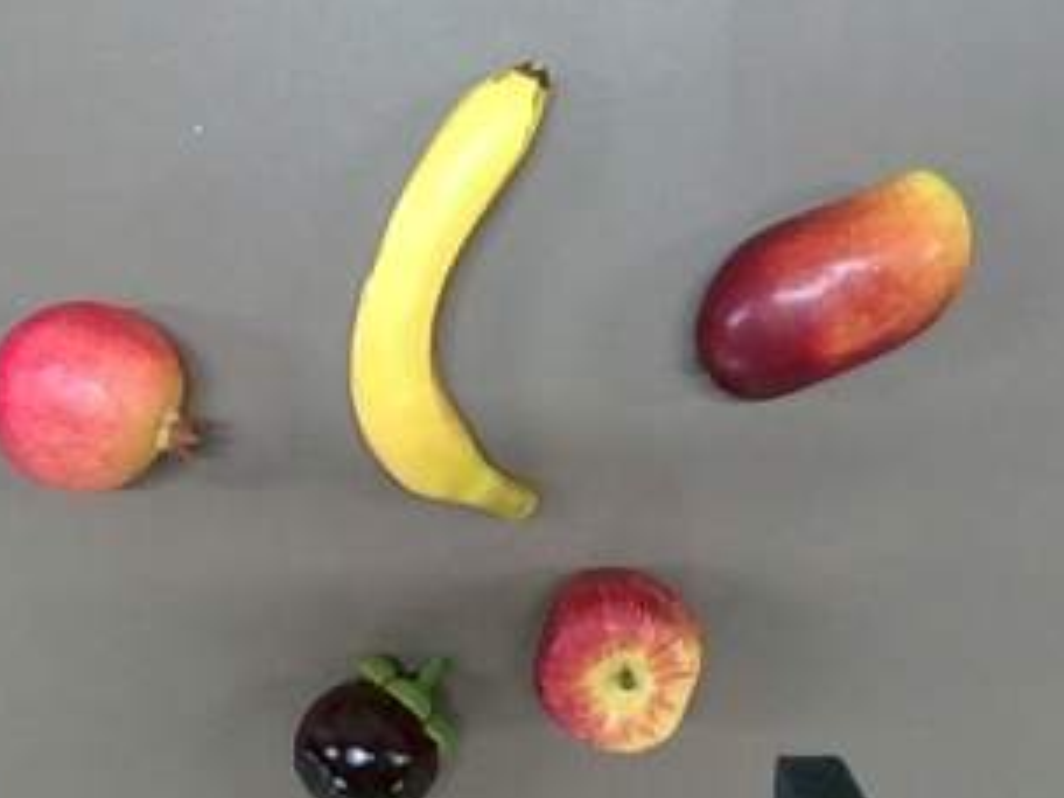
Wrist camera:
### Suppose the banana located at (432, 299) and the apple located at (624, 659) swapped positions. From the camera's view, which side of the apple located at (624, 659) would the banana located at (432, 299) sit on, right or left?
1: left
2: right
2

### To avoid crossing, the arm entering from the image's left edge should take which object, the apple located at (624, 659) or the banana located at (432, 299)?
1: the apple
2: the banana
2

